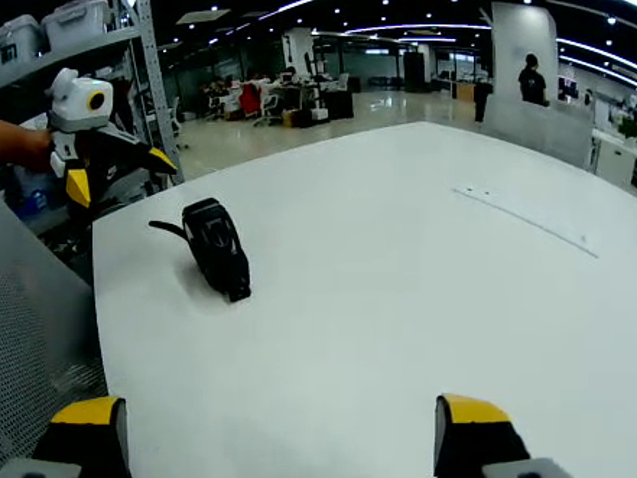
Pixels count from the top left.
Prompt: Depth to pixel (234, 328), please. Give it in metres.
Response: That's 0.264m.

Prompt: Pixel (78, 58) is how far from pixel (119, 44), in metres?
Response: Around 0.157m.

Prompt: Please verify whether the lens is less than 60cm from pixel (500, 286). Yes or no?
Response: yes

